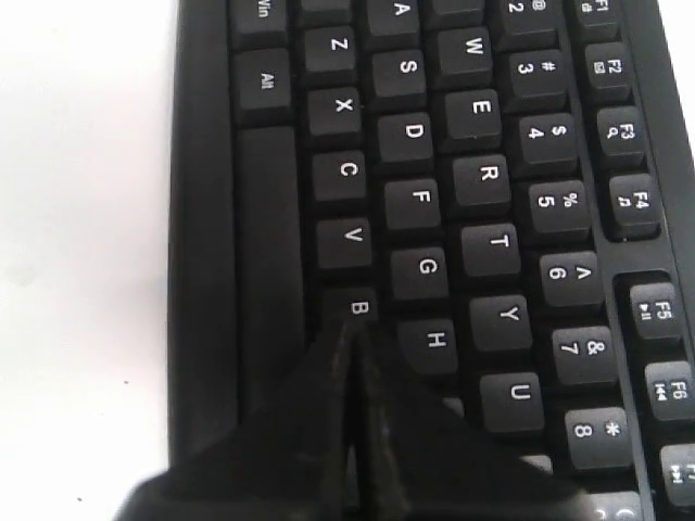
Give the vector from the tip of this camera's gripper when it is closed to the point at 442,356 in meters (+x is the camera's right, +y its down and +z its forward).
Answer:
(0.022, -0.004, 0.015)

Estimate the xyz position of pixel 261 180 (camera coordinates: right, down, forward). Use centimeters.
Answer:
(-2.4, -1.6, 14.8)

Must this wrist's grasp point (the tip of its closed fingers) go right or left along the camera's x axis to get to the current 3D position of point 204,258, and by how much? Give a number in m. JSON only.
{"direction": "left", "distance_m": 0.041}

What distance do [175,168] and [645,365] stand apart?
13.5 cm

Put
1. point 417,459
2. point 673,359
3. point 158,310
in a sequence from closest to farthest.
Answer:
point 417,459 < point 673,359 < point 158,310

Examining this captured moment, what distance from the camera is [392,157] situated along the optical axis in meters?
0.146

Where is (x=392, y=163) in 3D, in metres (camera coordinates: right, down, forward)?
(0.013, -0.021, 0.146)

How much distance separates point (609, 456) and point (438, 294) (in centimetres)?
5.4

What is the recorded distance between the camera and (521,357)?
13.4 cm

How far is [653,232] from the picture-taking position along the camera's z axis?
142mm

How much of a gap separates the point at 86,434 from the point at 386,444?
121 mm

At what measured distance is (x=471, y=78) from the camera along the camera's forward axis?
0.151 metres

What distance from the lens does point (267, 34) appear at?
0.157 meters

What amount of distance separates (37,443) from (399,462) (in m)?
0.136

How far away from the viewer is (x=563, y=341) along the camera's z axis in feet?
0.437

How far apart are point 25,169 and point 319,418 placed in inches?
5.68

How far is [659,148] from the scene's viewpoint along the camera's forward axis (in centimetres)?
14.6

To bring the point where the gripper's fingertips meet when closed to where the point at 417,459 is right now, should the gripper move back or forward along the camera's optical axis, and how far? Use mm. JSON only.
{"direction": "back", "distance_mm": 57}

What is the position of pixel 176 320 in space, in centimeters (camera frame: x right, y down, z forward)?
(-4.6, 2.2, 14.6)

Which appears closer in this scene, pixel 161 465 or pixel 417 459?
pixel 417 459

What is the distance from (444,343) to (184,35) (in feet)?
0.390

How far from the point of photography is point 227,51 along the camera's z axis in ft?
0.524

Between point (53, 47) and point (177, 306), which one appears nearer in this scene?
point (177, 306)

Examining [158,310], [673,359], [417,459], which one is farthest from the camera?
[158,310]

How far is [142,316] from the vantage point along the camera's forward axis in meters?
0.159

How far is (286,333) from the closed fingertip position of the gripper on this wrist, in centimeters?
2.7

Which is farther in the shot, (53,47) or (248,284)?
(53,47)
